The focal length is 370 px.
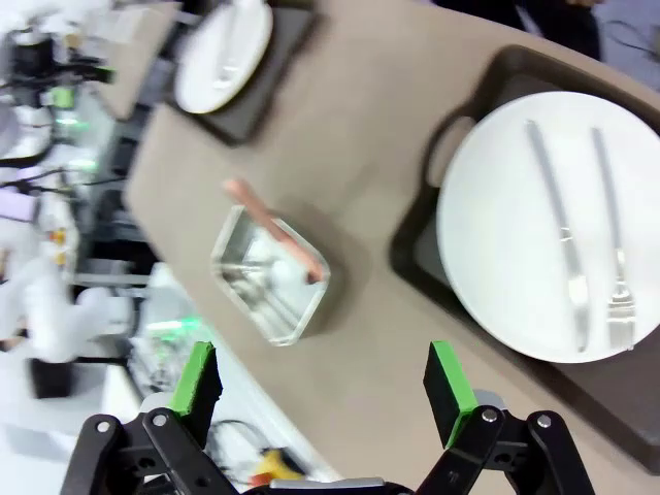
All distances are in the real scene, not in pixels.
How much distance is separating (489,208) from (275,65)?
0.426 meters

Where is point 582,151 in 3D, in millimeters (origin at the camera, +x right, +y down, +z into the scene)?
(240, -99, 294)

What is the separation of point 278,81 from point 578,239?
48.6 cm

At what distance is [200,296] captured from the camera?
24.94 inches

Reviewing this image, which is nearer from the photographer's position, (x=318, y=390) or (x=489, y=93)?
(x=489, y=93)

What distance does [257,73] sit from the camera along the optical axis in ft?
1.940

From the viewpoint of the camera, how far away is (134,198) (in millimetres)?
831

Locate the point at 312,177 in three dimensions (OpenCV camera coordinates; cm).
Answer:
(-2.6, -10.3, 50.0)

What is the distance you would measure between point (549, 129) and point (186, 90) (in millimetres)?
691

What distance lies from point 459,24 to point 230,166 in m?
0.421

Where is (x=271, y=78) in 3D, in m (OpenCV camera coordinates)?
(-0.099, -0.289, 0.567)

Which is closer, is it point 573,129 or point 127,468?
point 127,468

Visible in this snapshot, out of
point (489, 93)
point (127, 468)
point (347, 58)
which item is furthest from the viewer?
point (347, 58)

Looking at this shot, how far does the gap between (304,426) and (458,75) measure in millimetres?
493

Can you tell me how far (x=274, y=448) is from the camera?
70.1 centimetres

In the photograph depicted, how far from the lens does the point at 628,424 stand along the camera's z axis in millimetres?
250

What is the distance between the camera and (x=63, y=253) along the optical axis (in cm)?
161.6

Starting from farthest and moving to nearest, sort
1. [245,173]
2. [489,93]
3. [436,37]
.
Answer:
1. [245,173]
2. [436,37]
3. [489,93]

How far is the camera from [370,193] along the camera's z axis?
44.8cm

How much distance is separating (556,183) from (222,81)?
1.978 feet

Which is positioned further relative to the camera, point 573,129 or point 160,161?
point 160,161

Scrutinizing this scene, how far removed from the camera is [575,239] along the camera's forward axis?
0.296 m

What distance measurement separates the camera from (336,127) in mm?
484
